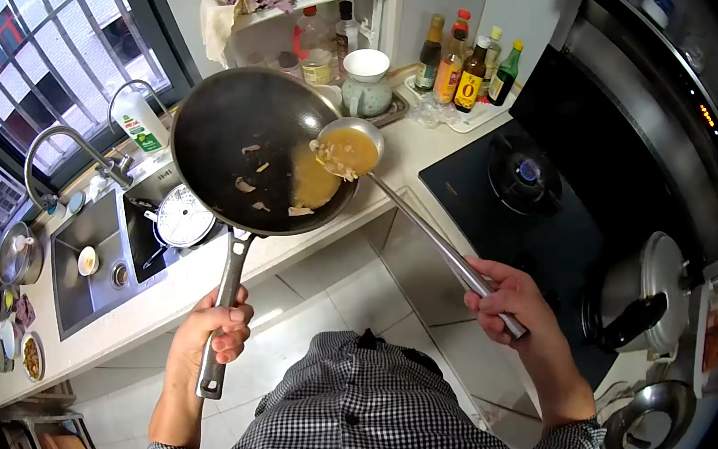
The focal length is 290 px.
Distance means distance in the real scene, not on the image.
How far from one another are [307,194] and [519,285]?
14.93 inches

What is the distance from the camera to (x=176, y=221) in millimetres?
700

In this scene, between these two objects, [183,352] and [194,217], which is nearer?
[183,352]

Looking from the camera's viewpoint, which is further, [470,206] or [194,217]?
[194,217]

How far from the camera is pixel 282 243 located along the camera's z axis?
584 millimetres

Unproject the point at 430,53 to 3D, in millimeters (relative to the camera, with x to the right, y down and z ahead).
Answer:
(206, -456, 654)

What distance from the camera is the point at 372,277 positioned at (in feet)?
4.213

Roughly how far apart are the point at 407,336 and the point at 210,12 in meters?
1.373

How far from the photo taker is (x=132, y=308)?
1.632ft

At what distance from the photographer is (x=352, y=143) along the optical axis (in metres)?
0.500

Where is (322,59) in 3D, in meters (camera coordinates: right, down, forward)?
(-0.091, -0.450, 0.678)

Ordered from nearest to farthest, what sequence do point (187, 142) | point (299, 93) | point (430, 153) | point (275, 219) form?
1. point (187, 142)
2. point (275, 219)
3. point (299, 93)
4. point (430, 153)

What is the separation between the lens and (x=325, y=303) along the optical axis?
1276 mm

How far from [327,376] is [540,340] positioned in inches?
9.83

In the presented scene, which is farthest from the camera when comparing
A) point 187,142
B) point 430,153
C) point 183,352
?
point 430,153

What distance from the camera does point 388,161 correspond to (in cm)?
68.3

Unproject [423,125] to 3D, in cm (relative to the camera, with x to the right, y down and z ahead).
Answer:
(17.3, -25.5, 70.0)

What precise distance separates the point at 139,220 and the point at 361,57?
2.634 ft

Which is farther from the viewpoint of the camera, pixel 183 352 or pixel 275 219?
pixel 275 219

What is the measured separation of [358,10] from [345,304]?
45.56 inches

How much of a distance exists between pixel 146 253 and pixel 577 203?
1.216 metres

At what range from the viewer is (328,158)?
1.583 feet

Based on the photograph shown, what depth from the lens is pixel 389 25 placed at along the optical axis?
1.988 ft
